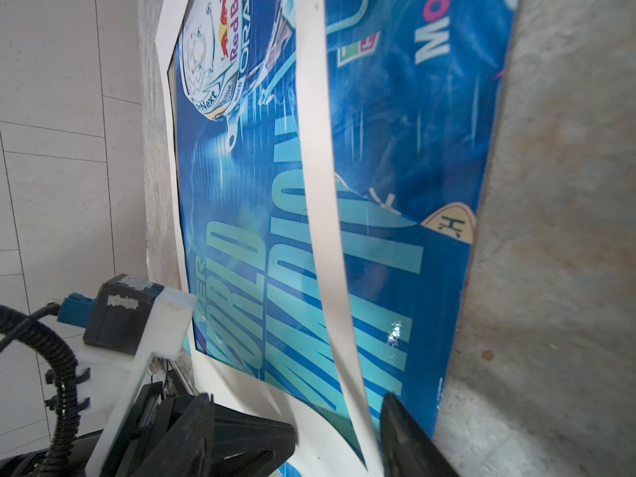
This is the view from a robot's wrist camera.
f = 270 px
Depth to the point at x=347, y=175, please. Answer in millimeters. Answer: about 134 millimeters
Depth to the point at x=468, y=185, please. Answer in millimeters. Answer: about 99 millimeters
Depth to the point at x=175, y=264, please. Answer in millimeters. Answer: about 347 millimeters
